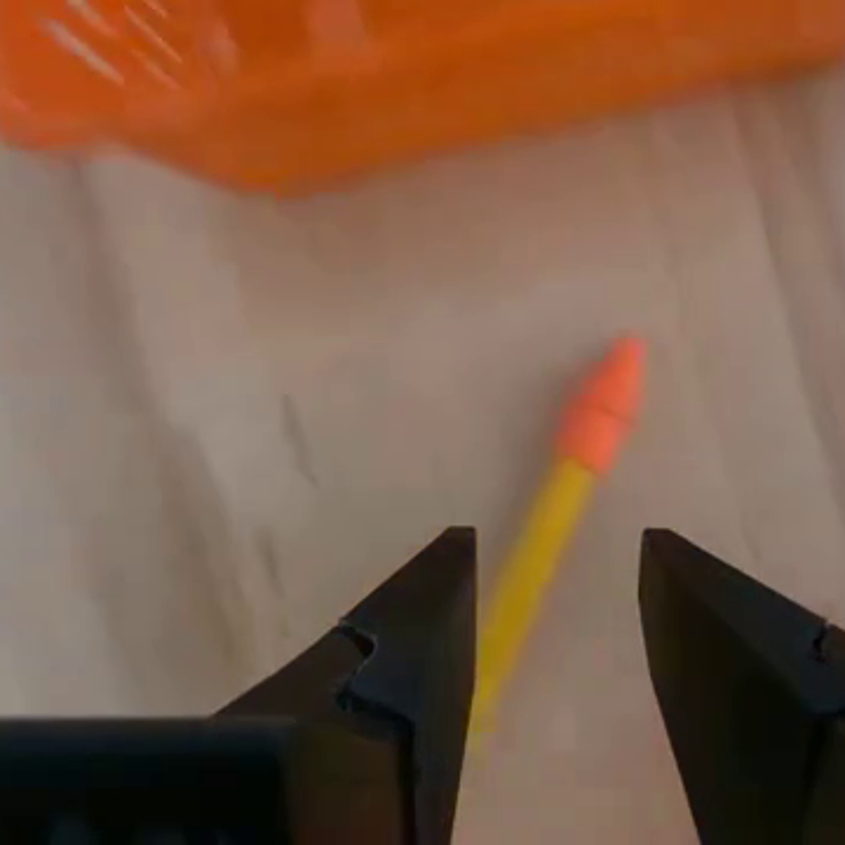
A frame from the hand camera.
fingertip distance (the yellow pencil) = 31 millimeters.
